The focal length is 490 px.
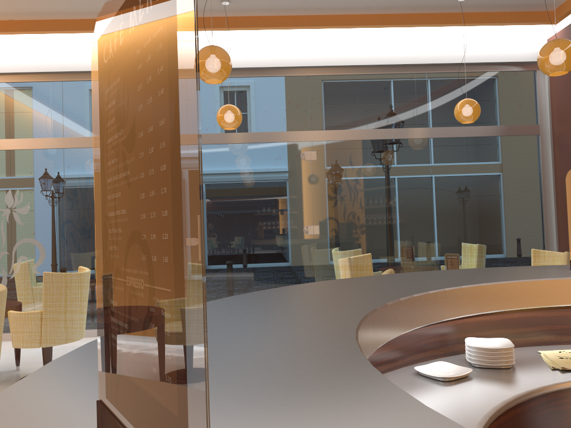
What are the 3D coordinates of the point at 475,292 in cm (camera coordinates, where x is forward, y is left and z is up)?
(163, -63, -26)

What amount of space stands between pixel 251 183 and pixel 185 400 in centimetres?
637

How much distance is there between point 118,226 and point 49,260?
22.2 ft

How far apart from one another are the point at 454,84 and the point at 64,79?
17.3ft

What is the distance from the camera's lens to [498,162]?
679cm

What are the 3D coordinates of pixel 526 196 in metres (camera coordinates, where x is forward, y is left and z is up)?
(6.79, -3.31, 0.24)

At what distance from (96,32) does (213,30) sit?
624cm

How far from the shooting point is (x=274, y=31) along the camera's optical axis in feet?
20.9

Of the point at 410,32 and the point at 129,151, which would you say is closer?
the point at 129,151

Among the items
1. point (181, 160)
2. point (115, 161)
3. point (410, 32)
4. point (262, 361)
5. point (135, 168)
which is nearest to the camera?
point (181, 160)

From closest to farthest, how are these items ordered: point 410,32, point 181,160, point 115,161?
point 181,160 < point 115,161 < point 410,32

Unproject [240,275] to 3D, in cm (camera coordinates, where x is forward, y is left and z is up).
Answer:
(659, 61, -81)

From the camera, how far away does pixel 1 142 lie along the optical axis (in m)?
6.51

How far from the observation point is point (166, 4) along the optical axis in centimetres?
32

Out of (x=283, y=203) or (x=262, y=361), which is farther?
(x=283, y=203)

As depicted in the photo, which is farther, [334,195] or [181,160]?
[334,195]

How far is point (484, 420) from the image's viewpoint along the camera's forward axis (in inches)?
47.5

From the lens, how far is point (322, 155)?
669cm

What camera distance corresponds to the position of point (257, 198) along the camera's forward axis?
6634mm

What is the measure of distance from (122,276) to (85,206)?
6.62 m

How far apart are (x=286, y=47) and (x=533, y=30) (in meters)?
3.34

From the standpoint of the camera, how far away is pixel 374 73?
22.2ft

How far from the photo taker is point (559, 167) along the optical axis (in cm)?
662
